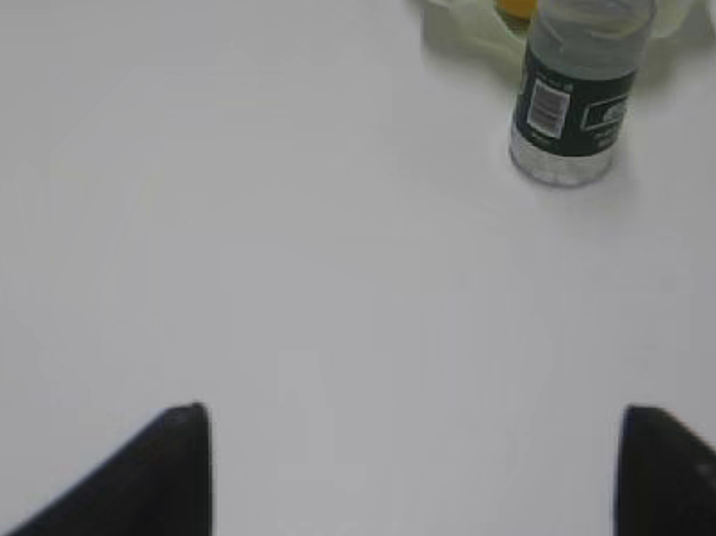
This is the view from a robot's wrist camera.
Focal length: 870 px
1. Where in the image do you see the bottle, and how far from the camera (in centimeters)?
<586, 36>, 40.7 cm
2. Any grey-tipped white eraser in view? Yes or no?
No.
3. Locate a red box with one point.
I can't see the red box here.
